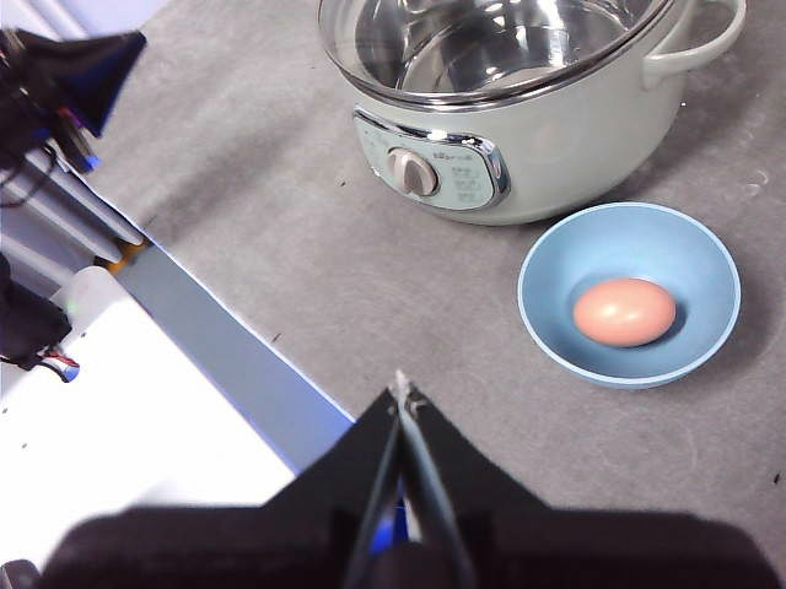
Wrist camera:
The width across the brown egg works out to 0.042m.
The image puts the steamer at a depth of 0.322m.
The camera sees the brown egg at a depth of 0.338m.
